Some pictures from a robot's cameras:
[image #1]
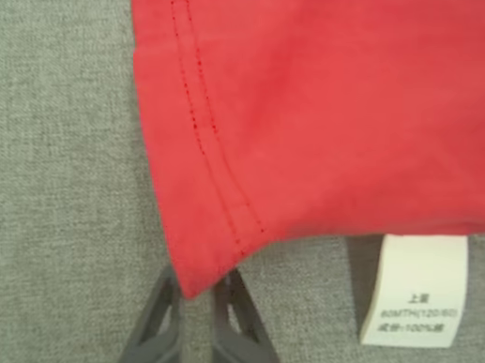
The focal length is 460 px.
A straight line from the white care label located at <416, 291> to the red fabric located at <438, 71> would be 6.7 cm long.
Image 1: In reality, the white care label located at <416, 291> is 2.3 cm wide.
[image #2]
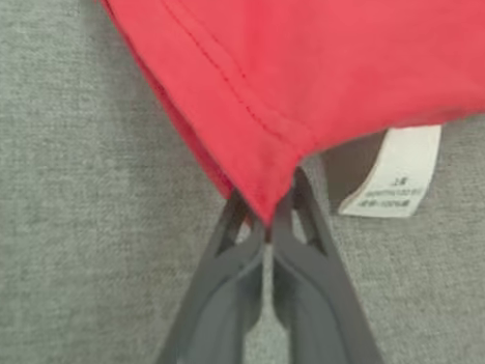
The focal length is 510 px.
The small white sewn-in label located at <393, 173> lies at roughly 13.9 cm from the camera.
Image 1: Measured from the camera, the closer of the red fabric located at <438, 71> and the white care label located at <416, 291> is the white care label.
